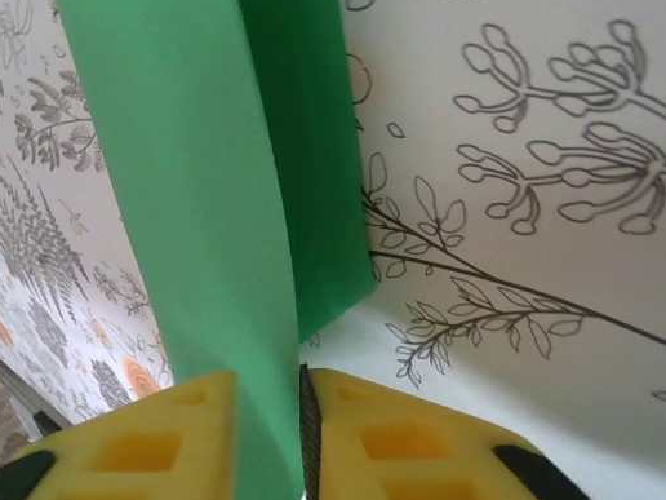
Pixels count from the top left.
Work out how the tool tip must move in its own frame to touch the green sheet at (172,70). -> left: 1.9 cm; up: 5.3 cm; forward: 2.9 cm
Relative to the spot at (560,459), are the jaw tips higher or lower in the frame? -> higher
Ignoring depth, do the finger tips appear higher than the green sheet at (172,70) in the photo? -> no
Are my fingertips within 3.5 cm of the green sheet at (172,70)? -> no
